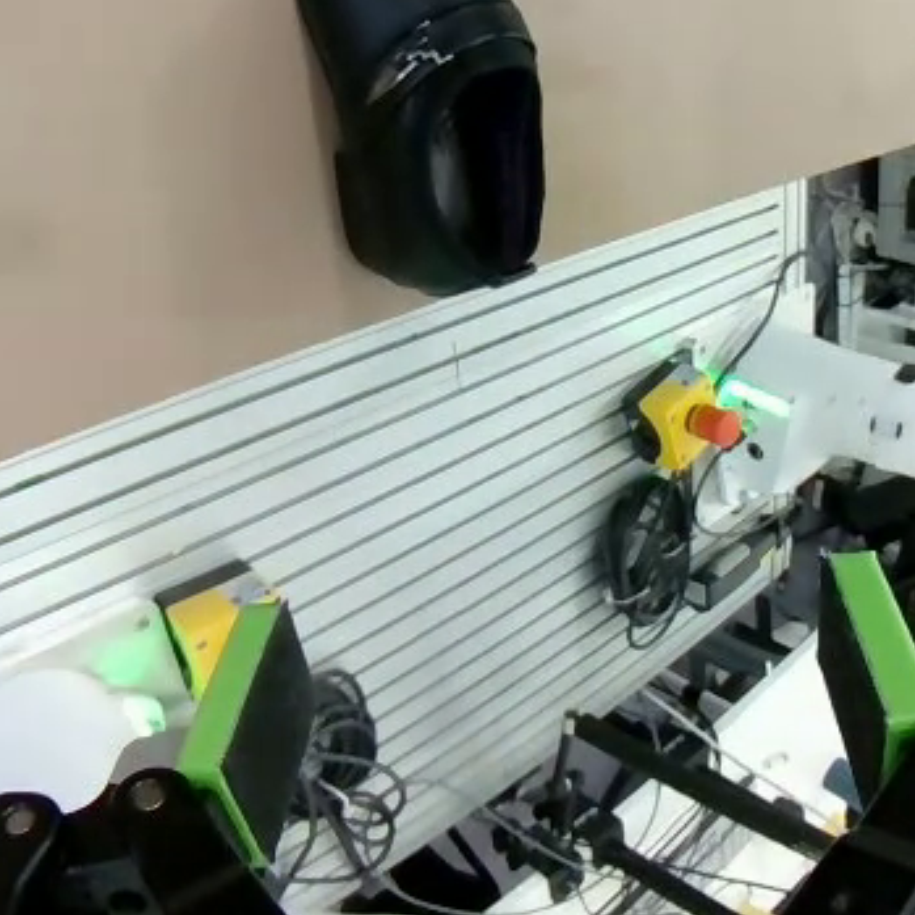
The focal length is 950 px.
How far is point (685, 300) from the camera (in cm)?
96.2
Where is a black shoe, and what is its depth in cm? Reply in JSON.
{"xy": [418, 30], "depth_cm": 42.1}
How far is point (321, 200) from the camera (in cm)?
48.5
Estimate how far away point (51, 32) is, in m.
0.36
